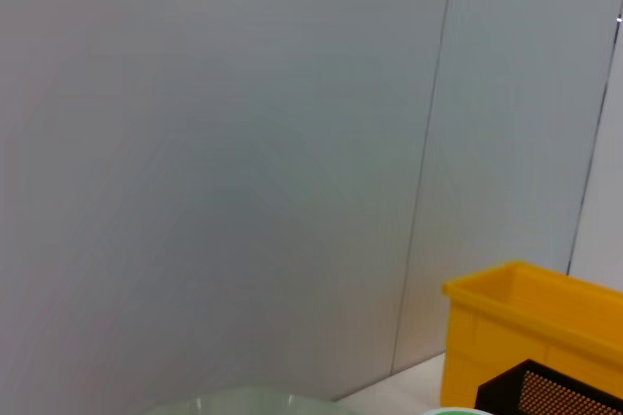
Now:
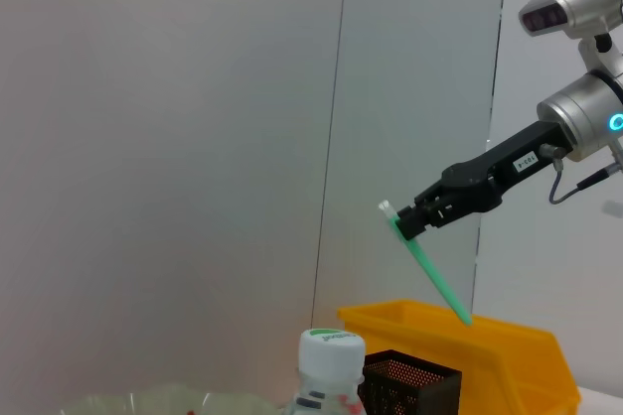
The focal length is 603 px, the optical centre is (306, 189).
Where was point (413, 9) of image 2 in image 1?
out of view
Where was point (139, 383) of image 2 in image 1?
[207, 384]
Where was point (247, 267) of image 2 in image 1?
[335, 234]
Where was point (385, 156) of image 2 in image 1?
[502, 80]
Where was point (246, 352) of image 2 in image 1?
[331, 332]
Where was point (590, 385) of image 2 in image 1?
out of view
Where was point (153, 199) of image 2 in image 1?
[221, 159]
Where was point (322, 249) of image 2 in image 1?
[421, 203]
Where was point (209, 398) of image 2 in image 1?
[293, 401]
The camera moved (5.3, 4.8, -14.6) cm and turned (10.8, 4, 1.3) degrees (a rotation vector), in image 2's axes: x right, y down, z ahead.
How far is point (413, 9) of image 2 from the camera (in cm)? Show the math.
In image 1: out of view, so can't triangulate
Estimated depth ~ 81.8 cm
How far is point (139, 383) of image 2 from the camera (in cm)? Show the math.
In image 1: (207, 384)
Lens distortion: small
With the camera's turn undone = (207, 384) rotated by (-10.8, -4, -1.3) degrees = (159, 527)
Parallax in y = 527 - 383 = 144 px
Pixels from centre = 527 - 189 = 338 px
Depth = (focal length * move down - pixels from centre * move ahead) / parallax = (603 * 4.8 - 338 * (-14.6)) / 144 = (2894.4 - (-4934.8)) / 144 = 7829.2 / 144 = 54.4 cm
